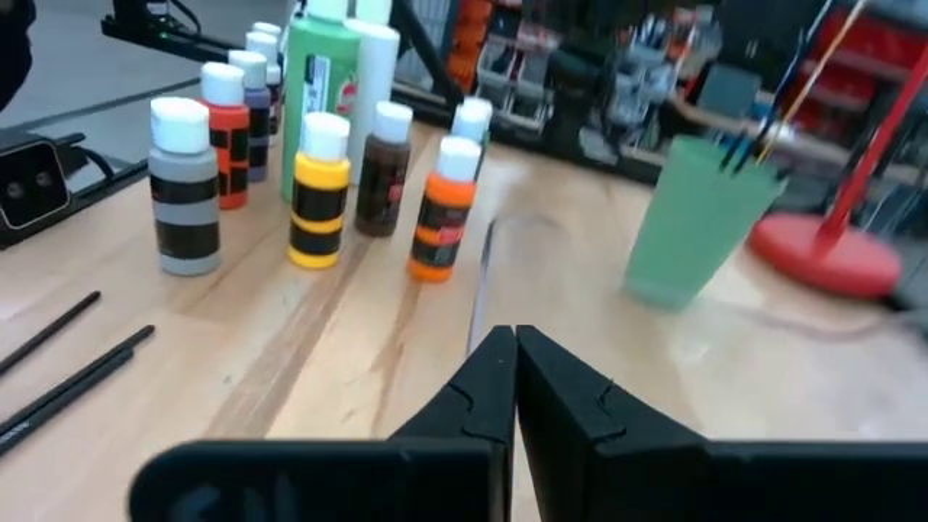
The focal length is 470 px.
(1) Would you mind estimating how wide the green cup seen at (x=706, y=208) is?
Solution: approximately 2.9 in
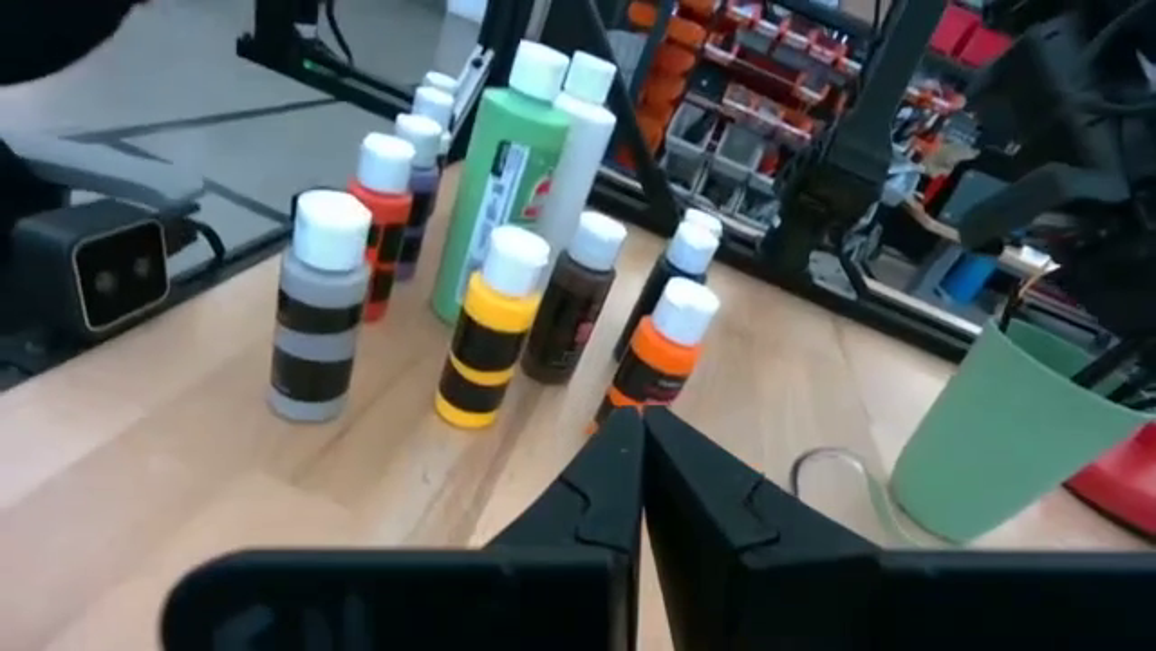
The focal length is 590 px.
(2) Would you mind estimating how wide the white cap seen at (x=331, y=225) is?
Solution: approximately 1.0 in
